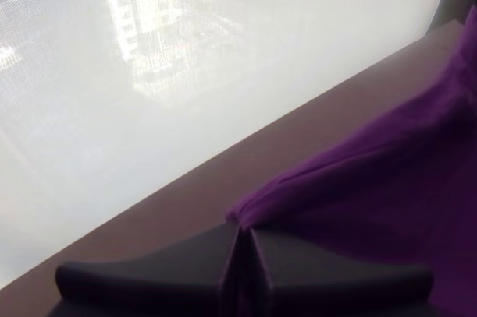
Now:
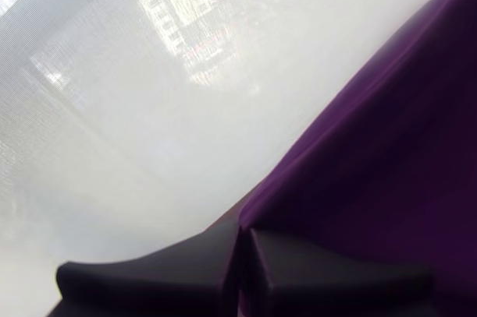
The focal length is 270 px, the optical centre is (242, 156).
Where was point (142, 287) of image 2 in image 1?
on the gripper
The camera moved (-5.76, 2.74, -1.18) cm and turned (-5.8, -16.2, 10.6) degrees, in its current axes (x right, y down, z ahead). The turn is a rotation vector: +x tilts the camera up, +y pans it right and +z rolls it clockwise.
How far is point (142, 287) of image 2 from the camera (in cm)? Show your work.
In image 1: it moves with the camera, so can't triangulate
Depth ≈ 3.9 cm
